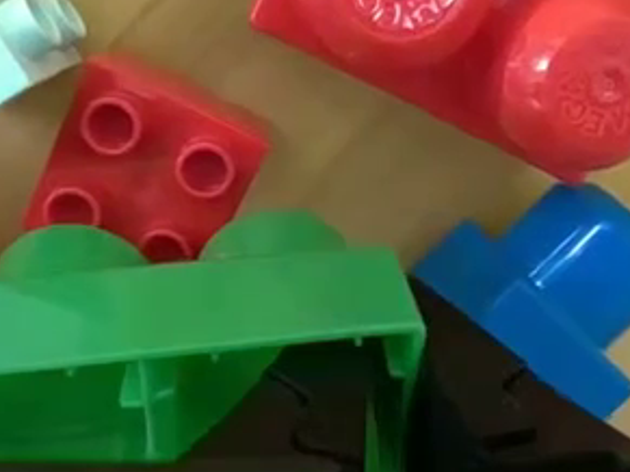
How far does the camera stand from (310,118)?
0.13 meters

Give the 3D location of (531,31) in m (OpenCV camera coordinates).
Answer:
(0.029, -0.028, 0.094)

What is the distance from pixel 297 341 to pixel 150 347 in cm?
1.6

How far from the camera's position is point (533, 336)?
0.11 metres

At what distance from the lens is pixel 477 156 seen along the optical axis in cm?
13.7

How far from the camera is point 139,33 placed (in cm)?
12.4

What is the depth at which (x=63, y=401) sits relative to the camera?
0.293 feet

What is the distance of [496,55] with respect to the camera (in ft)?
0.33

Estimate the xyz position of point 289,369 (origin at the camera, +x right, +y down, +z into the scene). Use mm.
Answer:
(-3, 14, 77)

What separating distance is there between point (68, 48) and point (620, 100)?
0.08 m

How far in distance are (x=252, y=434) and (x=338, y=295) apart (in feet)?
0.08

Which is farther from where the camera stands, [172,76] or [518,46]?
[172,76]

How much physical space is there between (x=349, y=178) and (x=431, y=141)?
1.7 cm

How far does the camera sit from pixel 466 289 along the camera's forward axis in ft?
0.39

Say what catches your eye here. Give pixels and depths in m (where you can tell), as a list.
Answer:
- blue block (553,280): 0.115 m
- flat red four-stud block (143,163): 0.113 m
- green block (133,366)
- long red two-stud block (470,9): 0.092 m

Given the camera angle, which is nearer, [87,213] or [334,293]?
[334,293]

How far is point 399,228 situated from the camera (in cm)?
14.1
